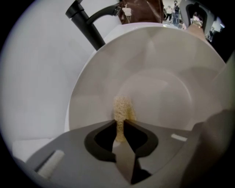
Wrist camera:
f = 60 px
> Which is more close to camera, the point at x=66, y=92 or the small yellow sponge near x=121, y=108?
A: the small yellow sponge near x=121, y=108
B: the point at x=66, y=92
A
> Distance of the point at x=164, y=65 from the lens?
A: 2.8 in
B: 3.9 in
B
> What distance separates the point at x=162, y=63 from the camera?
A: 2.2 in
B: 4.0 in
B
> Of the point at x=137, y=99 and the point at x=113, y=124, which lies nearer to the camera?
A: the point at x=113, y=124
B: the point at x=137, y=99
A
